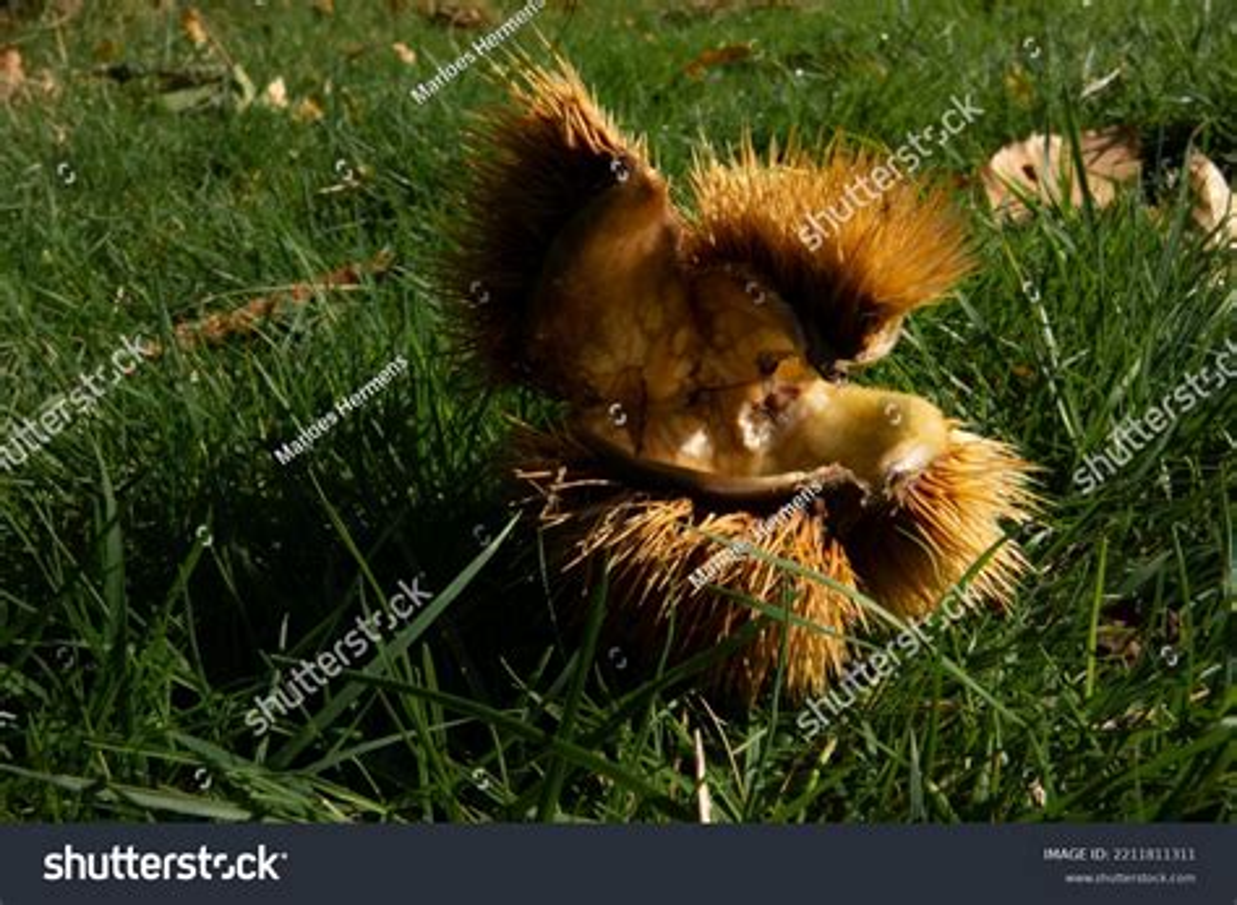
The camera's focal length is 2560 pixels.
The estimated distance from the spiky husk @ column 805, row 541 to the fallen leaf @ column 270, row 306 is 0.25 m.
Weighing the spiky husk @ column 805, row 541 against the fallen leaf @ column 270, row 306 for camera distance, the nearer is the spiky husk.
